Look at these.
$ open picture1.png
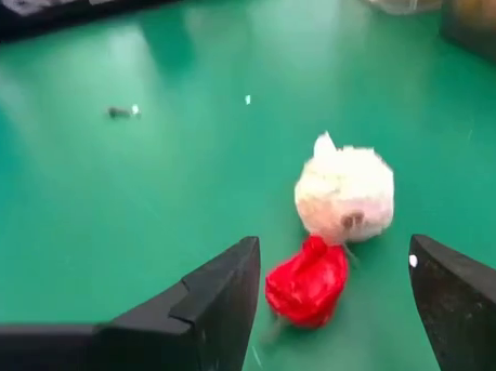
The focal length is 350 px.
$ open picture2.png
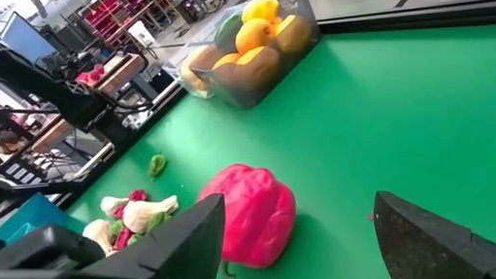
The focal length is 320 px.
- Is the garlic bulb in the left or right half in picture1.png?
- Right
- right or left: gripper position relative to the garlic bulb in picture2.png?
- Right
